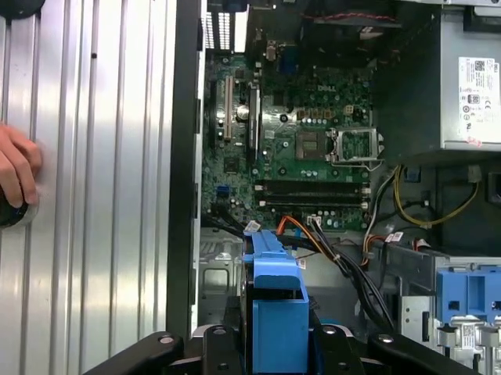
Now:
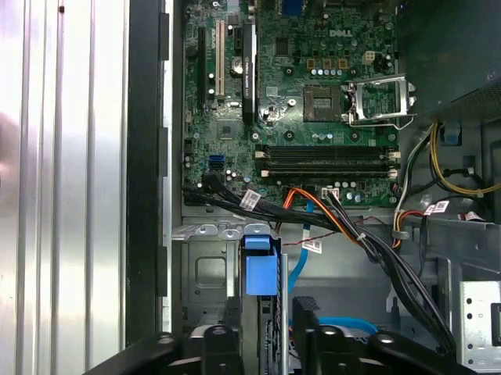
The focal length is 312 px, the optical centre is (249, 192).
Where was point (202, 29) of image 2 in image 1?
[214, 81]
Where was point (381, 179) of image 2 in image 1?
[355, 208]
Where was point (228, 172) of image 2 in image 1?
[233, 200]
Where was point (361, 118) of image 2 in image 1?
[341, 159]
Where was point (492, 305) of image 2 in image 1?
[423, 313]
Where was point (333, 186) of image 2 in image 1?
[317, 214]
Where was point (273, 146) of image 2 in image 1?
[269, 180]
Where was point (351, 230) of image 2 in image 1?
[329, 252]
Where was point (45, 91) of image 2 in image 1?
[78, 125]
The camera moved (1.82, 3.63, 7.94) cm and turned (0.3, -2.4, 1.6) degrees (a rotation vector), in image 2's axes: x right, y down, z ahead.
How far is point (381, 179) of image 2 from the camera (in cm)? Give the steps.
Match in image 1: (355, 208)
Lens distortion: small
Corrected for the turn = (355, 208) rotated by (-0.3, 2.4, -1.6) degrees = (370, 207)
Parallax in y = 207 - 179 = 28 px
Pixels from centre = 207 - 192 = 15 px
Depth = (focal length * move down - pixels from centre * move ahead) / parallax = (312 * 3.63 - 15 * 7.94) / 28 = (1132.56 - 119.1) / 28 = 1013.46 / 28 = 36.2 cm
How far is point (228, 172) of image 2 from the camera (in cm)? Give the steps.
Match in image 1: (233, 200)
Lens distortion: small
Corrected for the turn = (233, 200) rotated by (-0.3, 2.4, -1.6) degrees = (246, 202)
Parallax in y = 202 - 172 = 30 px
Pixels from centre = 202 - 192 = 10 px
Depth = (focal length * move down - pixels from centre * move ahead) / parallax = (312 * 3.63 - 10 * 7.94) / 30 = (1132.56 - 79.4) / 30 = 1053.16 / 30 = 35.1 cm
